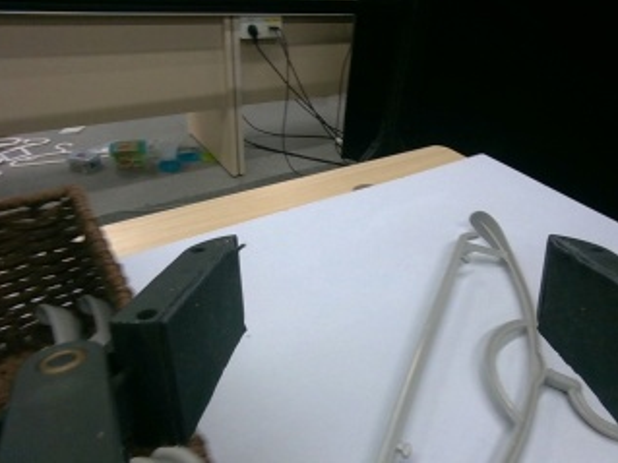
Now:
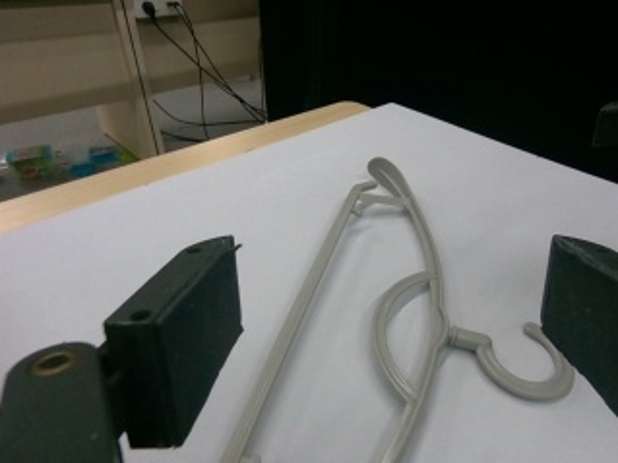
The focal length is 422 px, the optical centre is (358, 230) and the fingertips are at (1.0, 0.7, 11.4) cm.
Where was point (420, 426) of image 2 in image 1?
[525, 444]
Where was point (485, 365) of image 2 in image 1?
[575, 404]
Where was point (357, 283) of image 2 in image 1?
[466, 321]
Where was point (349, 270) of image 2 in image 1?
[459, 308]
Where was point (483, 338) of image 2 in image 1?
[574, 382]
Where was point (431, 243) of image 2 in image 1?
[526, 293]
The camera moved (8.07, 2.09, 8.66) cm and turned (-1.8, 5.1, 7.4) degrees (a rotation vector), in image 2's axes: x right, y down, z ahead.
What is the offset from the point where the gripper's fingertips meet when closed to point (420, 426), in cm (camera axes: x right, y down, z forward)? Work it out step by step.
In image 1: (525, 444)
Lens distortion: small
With the camera's turn undone = (525, 444) rotated by (1.8, -5.1, -7.4) degrees = (505, 401)
Parallax in x = 505 − 420 = 85 px
Pixels from centre = 505 − 358 = 147 px
Depth = (focal length × move right − pixels from centre × move ahead) / parallax = (422 × 8.07 − 147 × 8.66) / 85 = (3405.54 − 1273.02) / 85 = 2132.52 / 85 = 25.1 cm
Right of the camera = (x − centre x) × depth / focal length = (420 − 358) × 25.1 / 422 = 3.7 cm
Down from the camera = (y − centre y) × depth / focal length = (426 − 230) × 25.1 / 422 = 11.7 cm
Offset = (right, down, depth) − fingertips = (3.7, 11.7, 25.1) − (1.0, 0.7, 11.4) = (2.7, 11.0, 13.7) cm
Between the fingers? no
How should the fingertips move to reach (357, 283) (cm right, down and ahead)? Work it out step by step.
In image 1: (466, 321)
Lens distortion: small
With the camera's turn undone = (466, 321) rotated by (1.8, -5.1, -7.4) degrees = (436, 294)
Parallax in x = 436 − 357 = 79 px
Pixels from centre = 436 − 358 = 78 px
Depth = (focal length × move right − pixels from centre × move ahead) / parallax = (422 × 8.07 − 78 × 8.66) / 79 = (3405.54 − 675.48) / 79 = 2730.06 / 79 = 34.6 cm
Right of the camera = (x − centre x) × depth / focal length = (357 − 358) × 34.6 / 422 = -0.1 cm
Down from the camera = (y − centre y) × depth / focal length = (283 − 230) × 34.6 / 422 = 4.3 cm
Offset = (right, down, depth) − fingertips = (-0.1, 4.3, 34.6) − (1.0, 0.7, 11.4) = (-1.1, 3.6, 23.2) cm
Between the fingers? no
